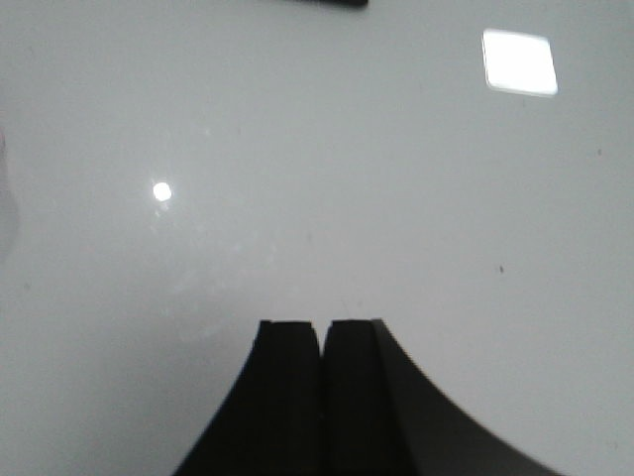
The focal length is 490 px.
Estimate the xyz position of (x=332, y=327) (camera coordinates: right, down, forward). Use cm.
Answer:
(0.4, 2.4, 11.4)

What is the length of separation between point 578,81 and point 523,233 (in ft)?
0.651

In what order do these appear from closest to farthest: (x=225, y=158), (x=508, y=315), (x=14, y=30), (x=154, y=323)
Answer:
(x=154, y=323), (x=508, y=315), (x=225, y=158), (x=14, y=30)

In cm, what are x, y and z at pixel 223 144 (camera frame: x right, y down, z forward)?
(-7.6, -6.9, 41.2)

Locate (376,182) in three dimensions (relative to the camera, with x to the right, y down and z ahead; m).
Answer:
(0.053, -0.037, 0.409)

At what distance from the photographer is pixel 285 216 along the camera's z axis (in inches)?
15.17

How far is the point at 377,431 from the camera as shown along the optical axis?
80 millimetres

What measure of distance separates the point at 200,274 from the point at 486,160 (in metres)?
0.265

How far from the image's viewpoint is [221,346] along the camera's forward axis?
13.13 inches

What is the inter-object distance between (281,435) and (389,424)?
0.018m

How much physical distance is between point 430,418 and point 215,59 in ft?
1.427

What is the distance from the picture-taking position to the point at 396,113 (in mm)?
448

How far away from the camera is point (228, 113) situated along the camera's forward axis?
1.402 feet

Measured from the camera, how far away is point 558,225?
40.8 cm

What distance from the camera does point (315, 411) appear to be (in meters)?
0.085

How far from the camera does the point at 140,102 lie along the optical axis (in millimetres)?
423

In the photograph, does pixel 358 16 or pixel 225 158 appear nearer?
pixel 225 158

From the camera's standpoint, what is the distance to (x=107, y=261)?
1.159ft

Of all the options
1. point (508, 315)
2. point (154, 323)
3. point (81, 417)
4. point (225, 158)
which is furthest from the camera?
point (225, 158)

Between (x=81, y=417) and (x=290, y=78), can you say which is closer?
(x=81, y=417)

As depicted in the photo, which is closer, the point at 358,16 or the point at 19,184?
the point at 19,184

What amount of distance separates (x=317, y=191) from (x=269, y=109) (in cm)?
9.4

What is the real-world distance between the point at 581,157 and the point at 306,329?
1.388 ft
